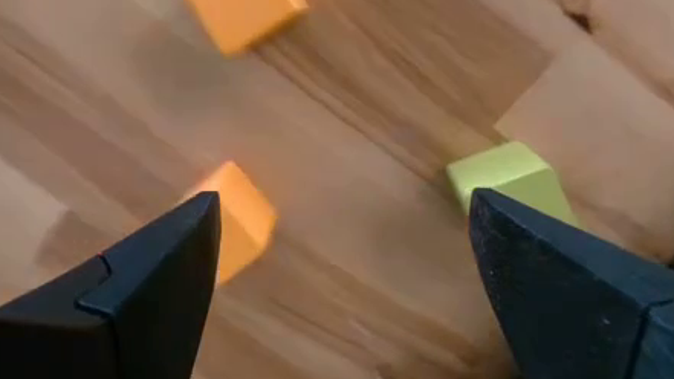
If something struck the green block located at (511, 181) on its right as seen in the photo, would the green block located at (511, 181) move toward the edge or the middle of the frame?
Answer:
The middle
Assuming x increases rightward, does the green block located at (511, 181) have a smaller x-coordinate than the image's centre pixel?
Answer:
No
